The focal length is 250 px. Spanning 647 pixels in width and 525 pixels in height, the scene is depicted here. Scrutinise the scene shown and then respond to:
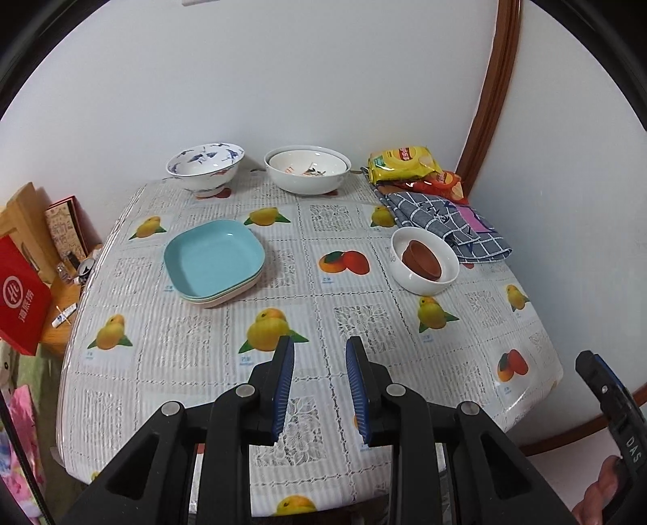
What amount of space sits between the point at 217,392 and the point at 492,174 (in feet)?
2.861

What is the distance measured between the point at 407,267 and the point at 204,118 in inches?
22.36

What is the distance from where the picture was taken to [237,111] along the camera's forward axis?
47.5cm

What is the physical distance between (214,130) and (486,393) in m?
0.770

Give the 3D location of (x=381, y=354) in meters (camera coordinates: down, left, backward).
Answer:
(0.096, -0.079, -0.306)

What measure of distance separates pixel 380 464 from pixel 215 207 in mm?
522

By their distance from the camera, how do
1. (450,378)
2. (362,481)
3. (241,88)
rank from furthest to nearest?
(241,88) → (450,378) → (362,481)

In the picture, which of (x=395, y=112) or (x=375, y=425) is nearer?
(x=375, y=425)

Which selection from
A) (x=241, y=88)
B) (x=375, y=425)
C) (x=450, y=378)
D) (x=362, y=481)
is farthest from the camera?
(x=241, y=88)

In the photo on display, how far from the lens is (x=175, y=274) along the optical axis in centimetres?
31.6

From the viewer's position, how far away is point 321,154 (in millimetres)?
574

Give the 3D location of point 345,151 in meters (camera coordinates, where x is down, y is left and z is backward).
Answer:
(-0.355, -0.070, -0.615)

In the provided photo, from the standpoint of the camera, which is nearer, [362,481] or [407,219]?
[362,481]

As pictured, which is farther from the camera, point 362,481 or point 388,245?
point 388,245

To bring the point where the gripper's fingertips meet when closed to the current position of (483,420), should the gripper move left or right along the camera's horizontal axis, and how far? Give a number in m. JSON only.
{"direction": "right", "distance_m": 0.051}

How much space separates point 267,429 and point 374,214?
49.7 centimetres

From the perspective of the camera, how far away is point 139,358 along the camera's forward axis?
25.2 cm

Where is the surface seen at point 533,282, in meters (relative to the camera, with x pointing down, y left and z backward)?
(0.006, -0.583, -0.490)

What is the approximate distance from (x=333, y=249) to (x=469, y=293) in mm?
264

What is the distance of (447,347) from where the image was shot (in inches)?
12.66

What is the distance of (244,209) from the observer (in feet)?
1.550

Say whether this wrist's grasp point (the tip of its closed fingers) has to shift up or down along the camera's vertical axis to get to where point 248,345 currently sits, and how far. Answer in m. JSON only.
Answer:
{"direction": "down", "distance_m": 0.046}

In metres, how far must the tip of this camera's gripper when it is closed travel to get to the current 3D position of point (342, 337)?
0.194

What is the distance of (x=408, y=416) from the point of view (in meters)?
0.063

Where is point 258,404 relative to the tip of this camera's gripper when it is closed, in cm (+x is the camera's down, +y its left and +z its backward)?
(0.8, 2.1, 5.3)

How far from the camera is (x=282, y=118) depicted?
516 mm

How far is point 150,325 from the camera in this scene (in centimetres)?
28.7
